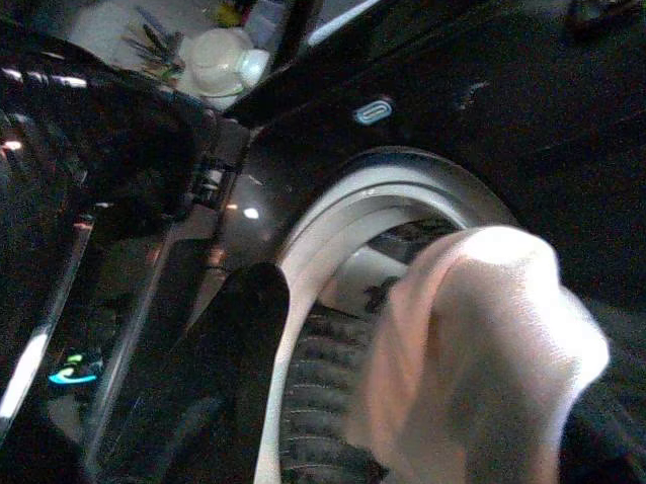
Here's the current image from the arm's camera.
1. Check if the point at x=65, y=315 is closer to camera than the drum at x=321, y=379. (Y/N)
Y
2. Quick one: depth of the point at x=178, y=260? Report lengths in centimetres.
About 38.2 cm.
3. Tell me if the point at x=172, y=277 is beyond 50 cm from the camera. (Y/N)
N
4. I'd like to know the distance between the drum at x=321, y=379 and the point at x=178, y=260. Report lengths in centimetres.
Around 30.3 cm, point to point.
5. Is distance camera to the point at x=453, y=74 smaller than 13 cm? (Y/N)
N
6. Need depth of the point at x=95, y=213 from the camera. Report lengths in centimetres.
Its depth is about 33.6 cm.
